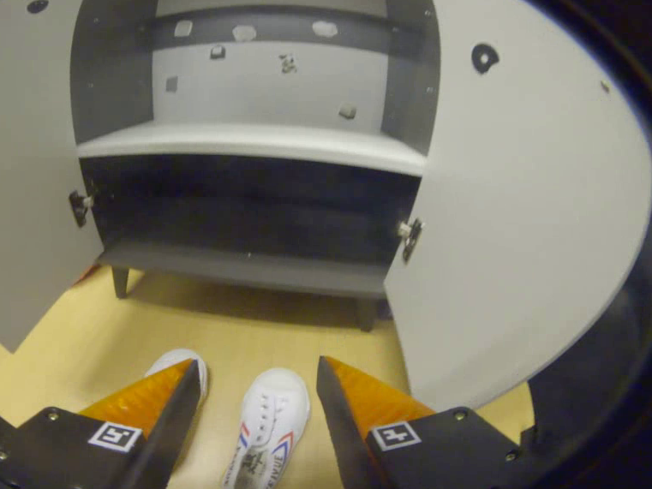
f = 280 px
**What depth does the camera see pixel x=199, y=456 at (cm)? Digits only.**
24.0

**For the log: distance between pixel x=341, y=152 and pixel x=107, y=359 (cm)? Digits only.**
52.5

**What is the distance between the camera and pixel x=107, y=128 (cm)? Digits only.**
30.1

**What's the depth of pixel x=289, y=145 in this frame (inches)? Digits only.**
10.9

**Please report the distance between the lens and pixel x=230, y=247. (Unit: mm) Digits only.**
441

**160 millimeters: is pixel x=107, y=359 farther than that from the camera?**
yes

